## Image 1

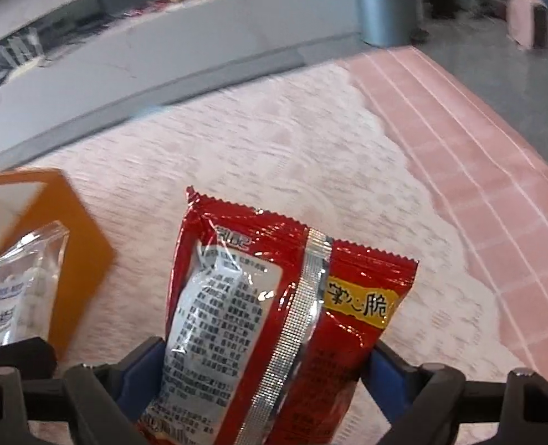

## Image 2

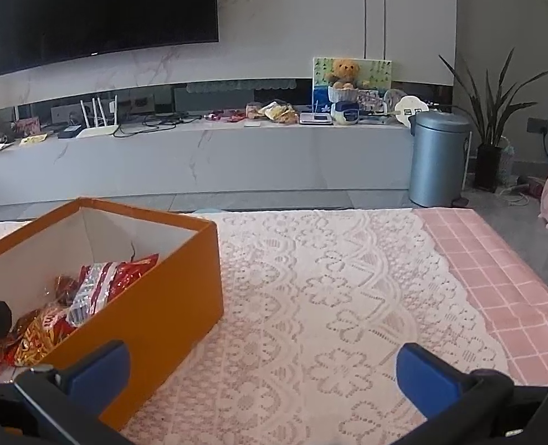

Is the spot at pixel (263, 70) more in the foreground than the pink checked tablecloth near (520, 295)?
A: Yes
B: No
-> B
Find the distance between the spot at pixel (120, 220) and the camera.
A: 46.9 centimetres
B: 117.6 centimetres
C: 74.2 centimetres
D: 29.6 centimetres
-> A
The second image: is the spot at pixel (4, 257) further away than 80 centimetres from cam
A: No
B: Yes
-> A
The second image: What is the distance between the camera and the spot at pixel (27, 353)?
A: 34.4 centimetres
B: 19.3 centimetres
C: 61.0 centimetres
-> A
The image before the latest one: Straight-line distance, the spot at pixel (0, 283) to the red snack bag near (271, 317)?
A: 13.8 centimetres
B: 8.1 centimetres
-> A
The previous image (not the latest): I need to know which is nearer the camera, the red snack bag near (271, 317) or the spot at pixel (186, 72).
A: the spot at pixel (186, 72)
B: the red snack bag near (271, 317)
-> B
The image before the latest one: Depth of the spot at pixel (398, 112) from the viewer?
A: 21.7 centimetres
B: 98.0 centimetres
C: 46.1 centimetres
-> C
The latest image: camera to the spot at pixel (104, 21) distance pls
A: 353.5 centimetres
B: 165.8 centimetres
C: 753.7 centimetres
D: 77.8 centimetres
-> B
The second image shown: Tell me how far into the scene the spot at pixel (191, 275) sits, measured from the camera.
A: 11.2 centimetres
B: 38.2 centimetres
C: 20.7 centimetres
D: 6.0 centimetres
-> B
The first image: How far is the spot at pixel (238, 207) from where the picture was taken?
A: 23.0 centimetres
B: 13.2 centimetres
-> B
